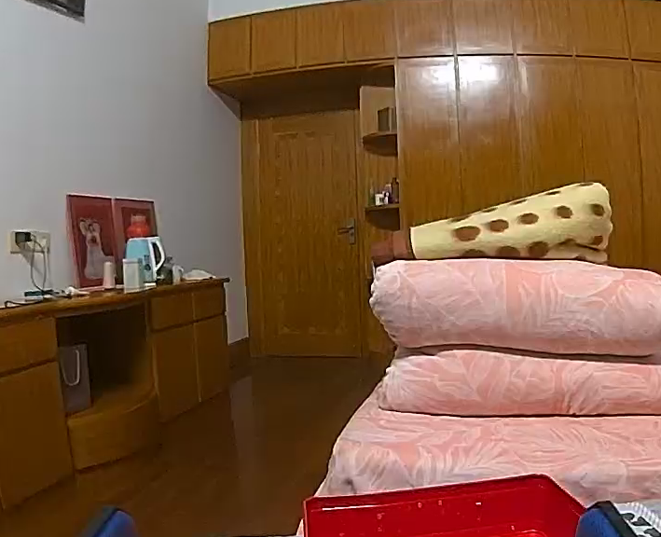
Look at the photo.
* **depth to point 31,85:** 88.1 inches
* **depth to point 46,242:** 92.7 inches
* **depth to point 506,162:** 134.0 inches
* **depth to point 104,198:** 109.6 inches
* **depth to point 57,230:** 95.8 inches
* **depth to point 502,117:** 133.8 inches
